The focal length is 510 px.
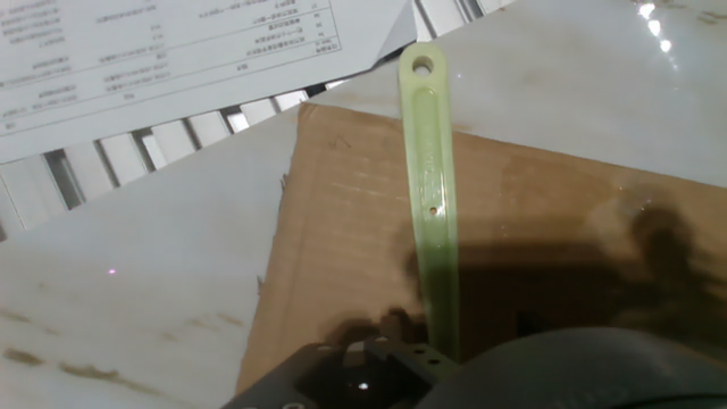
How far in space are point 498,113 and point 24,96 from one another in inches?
9.66

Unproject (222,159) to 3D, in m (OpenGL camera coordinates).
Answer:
(-0.076, 0.024, -0.264)

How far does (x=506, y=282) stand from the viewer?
25.4 centimetres

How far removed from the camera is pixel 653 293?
0.833 ft

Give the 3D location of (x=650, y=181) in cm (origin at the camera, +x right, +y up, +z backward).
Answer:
(13.9, 1.3, -25.7)

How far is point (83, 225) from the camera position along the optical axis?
0.263 metres

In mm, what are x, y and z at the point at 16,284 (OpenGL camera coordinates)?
(-180, -40, -262)

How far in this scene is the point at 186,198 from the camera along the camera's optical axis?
0.263m

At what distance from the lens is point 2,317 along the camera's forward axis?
26.2 cm

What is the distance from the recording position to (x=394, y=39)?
265mm

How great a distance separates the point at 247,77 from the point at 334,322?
5.23 inches

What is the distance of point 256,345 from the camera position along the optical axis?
0.255m

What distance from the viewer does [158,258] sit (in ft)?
0.859

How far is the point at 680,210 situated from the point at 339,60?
18.7 centimetres

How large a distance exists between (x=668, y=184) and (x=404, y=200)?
131mm

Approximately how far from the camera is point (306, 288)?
25.6 cm

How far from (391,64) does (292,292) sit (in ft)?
0.418

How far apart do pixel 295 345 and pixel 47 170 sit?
0.515 feet
